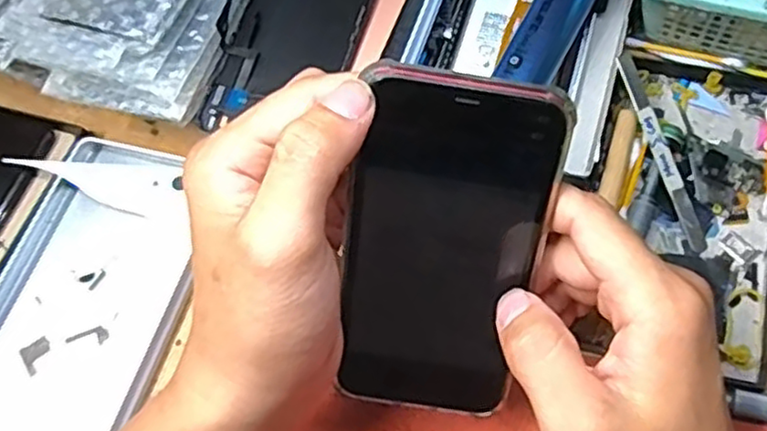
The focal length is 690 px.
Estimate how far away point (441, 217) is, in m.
0.266
